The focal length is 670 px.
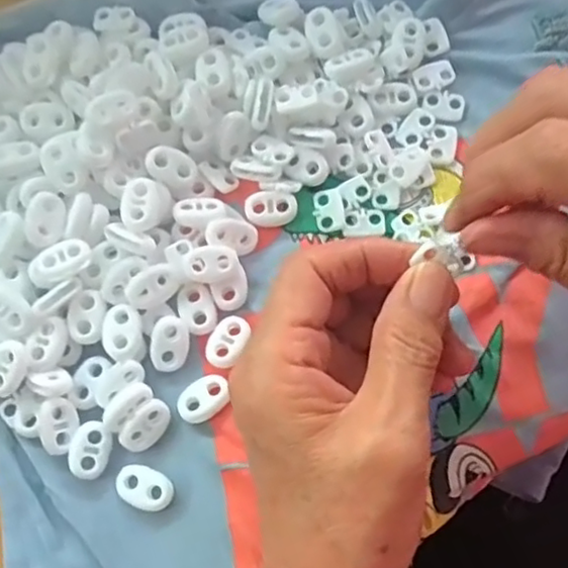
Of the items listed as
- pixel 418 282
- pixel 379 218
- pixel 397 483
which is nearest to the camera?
pixel 397 483

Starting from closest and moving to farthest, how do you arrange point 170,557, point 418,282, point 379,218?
point 418,282 → point 170,557 → point 379,218

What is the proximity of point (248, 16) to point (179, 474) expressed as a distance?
0.682 ft

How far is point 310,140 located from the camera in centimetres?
29.0

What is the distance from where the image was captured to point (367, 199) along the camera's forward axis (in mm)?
292

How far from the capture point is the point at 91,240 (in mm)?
279

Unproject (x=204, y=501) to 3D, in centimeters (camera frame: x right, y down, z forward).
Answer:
(-3.1, 8.6, 26.1)

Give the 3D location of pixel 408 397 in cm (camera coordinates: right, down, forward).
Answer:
(3.8, 3.5, 20.0)

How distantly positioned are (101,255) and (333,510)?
0.483 ft

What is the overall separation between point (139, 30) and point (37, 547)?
225 millimetres

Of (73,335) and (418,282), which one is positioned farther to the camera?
(73,335)

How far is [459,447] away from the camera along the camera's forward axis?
258 mm

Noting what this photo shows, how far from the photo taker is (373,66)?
0.30m

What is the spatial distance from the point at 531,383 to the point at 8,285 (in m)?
0.22

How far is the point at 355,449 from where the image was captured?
7.66 inches

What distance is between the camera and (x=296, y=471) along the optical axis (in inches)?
7.91

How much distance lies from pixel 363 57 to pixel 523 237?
0.14 metres

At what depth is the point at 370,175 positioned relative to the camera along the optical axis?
0.968ft

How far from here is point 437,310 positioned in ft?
0.72

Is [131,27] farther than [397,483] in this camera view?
Yes

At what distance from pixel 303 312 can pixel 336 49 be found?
0.14 m

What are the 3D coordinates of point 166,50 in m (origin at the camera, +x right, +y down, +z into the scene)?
(-0.051, -0.102, 0.297)

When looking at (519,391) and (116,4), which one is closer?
(519,391)
